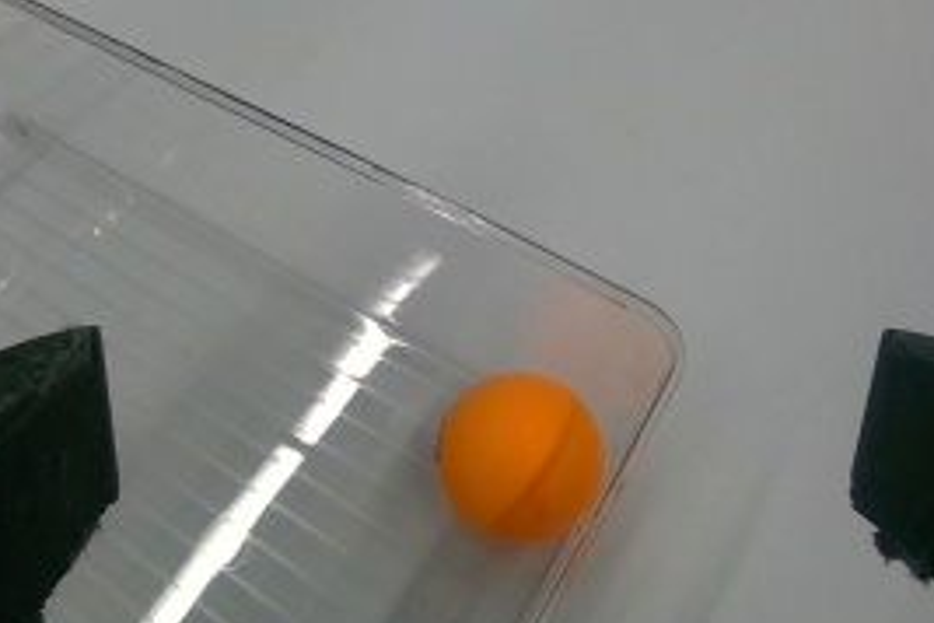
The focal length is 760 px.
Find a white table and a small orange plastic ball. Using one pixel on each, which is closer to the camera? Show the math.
White table: pixel (897, 96), depth ≈ 26.3 cm
Small orange plastic ball: pixel (522, 456), depth ≈ 17.2 cm
Depths: 17.2 < 26.3
Answer: small orange plastic ball
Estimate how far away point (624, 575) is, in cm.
19.8
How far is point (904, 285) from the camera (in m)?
0.230
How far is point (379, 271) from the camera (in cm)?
24.6
